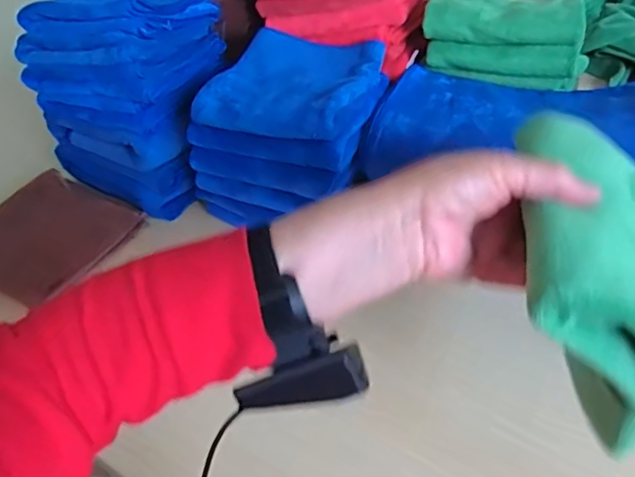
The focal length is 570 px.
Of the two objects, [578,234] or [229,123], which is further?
[229,123]

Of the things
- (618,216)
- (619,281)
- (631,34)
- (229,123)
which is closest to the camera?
(619,281)

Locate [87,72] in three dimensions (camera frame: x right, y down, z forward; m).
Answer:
(-0.248, -0.180, 0.605)

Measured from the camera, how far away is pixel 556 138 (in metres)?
0.344

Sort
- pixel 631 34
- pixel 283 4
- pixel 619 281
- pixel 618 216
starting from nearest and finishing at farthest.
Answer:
1. pixel 619 281
2. pixel 618 216
3. pixel 283 4
4. pixel 631 34

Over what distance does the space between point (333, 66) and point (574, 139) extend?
1.021ft

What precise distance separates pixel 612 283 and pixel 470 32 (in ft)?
1.355

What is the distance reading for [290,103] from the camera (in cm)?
54.3

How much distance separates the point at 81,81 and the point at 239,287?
1.469ft

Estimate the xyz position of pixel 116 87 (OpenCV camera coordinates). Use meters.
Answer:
(-0.209, -0.158, 0.586)

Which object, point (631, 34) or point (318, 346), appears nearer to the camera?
point (318, 346)

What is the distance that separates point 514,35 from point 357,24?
0.168 meters

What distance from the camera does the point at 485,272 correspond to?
33.0cm

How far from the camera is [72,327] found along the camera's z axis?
28.6 centimetres

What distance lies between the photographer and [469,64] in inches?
24.07

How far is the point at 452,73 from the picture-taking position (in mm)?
639

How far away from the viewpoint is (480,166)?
0.948ft

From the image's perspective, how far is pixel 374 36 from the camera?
60.4 centimetres

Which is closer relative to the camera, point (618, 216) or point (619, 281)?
point (619, 281)

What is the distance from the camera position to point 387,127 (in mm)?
566

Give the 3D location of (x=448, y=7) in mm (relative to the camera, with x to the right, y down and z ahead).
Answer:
(141, -248, 589)

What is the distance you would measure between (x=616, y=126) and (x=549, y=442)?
278 mm

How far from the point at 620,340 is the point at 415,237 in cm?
10.8
